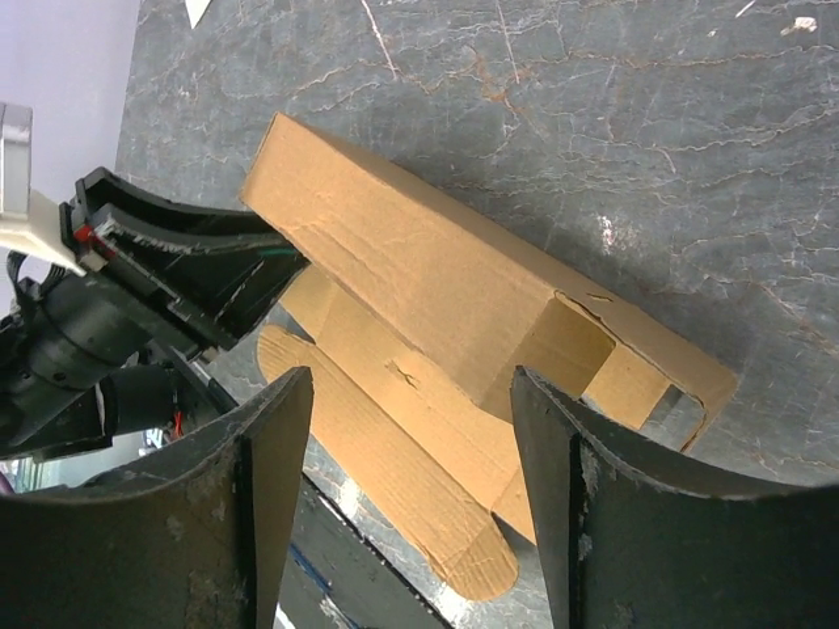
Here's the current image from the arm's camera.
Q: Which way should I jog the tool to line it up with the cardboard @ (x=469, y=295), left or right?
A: right
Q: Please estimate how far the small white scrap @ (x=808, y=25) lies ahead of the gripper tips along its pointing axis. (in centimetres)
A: 12.8 cm
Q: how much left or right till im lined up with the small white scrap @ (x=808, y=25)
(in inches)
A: 6.1 in right
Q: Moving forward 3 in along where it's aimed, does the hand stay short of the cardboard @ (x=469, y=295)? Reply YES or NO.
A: NO
